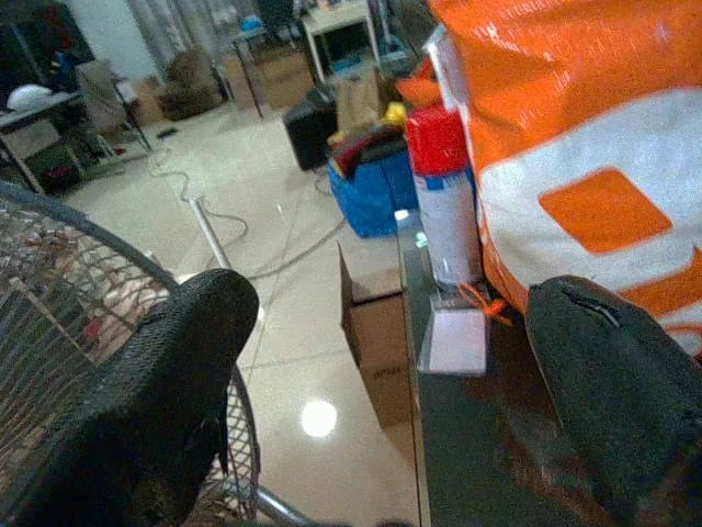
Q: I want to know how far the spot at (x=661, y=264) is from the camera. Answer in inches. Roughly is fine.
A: 12 inches
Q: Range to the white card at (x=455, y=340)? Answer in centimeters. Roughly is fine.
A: 46 centimeters
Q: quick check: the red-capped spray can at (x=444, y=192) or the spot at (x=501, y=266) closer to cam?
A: the spot at (x=501, y=266)
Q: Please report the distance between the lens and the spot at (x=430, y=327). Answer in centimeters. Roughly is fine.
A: 49 centimeters
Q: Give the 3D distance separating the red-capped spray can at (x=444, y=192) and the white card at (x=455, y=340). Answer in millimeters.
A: 154 millimeters
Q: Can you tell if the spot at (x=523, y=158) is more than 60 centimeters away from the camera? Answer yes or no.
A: no
